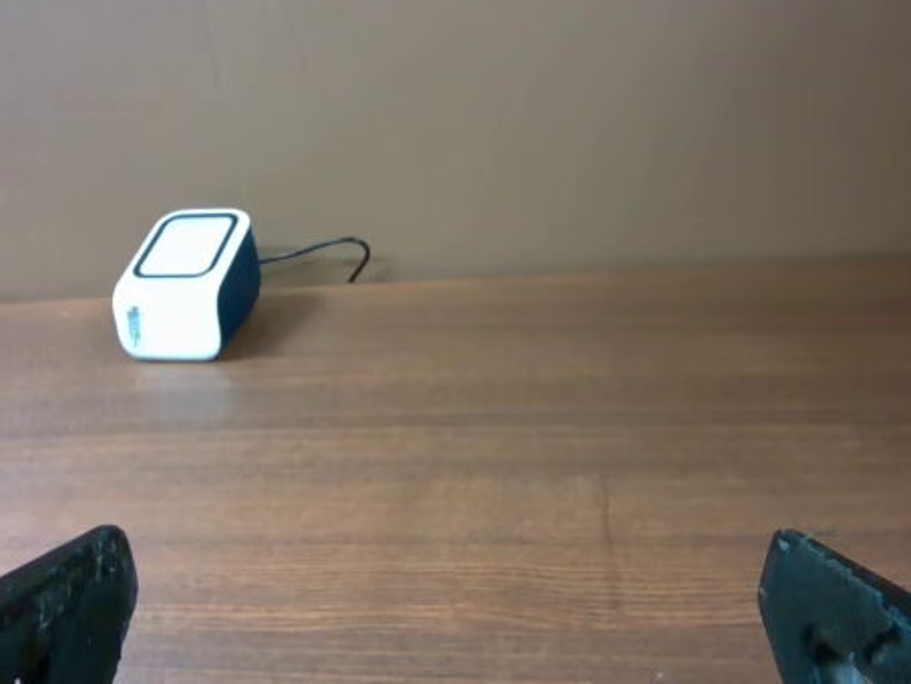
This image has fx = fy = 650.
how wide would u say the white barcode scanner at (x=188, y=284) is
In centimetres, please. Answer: 11.0 centimeters.
